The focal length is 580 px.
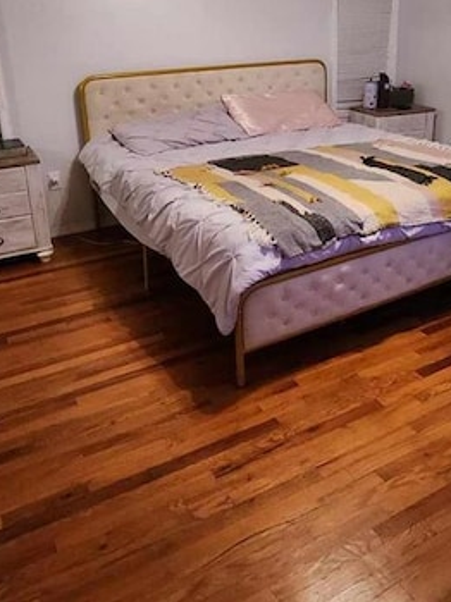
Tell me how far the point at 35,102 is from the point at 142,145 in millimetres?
826

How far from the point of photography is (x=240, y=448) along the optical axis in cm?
222

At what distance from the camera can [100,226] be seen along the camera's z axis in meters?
4.23

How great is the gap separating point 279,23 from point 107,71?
1.43m

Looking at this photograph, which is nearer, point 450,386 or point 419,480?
point 419,480

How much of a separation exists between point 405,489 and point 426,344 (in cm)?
90

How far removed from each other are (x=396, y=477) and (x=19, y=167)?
2635 millimetres

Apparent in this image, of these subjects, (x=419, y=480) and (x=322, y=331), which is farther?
(x=322, y=331)

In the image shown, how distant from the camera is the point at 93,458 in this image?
222cm

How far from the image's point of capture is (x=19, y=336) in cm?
298

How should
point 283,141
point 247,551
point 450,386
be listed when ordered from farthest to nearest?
1. point 283,141
2. point 450,386
3. point 247,551

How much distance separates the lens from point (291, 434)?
2.27m

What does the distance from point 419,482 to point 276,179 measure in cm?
157

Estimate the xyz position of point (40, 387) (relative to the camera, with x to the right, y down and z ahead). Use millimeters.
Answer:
(-764, 331, 2604)

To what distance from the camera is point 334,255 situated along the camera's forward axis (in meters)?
2.49

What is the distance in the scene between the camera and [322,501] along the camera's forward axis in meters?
1.99

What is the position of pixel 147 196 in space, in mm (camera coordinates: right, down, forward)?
(-384, -549, 2924)

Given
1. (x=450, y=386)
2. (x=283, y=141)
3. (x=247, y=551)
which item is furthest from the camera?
(x=283, y=141)

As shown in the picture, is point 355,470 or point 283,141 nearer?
point 355,470

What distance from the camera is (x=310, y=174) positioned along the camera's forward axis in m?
3.02

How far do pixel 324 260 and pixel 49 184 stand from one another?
90.5 inches

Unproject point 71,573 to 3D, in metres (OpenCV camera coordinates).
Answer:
(-0.42, 0.75, 1.84)

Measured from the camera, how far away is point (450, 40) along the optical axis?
14.5ft
